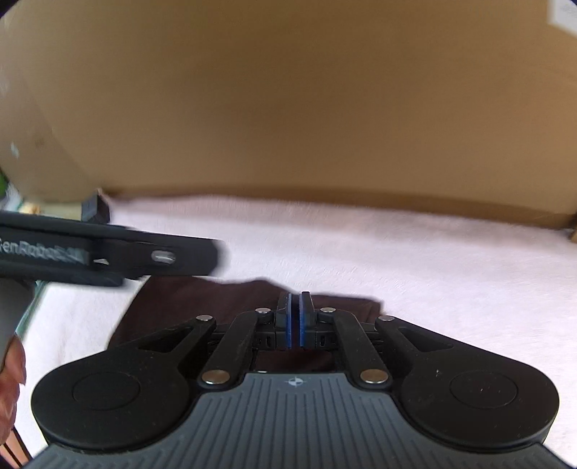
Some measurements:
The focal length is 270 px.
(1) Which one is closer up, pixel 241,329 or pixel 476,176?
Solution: pixel 241,329
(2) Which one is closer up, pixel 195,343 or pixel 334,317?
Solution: pixel 195,343
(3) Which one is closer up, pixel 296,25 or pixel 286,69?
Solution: pixel 296,25
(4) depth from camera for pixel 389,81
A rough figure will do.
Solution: 154 mm
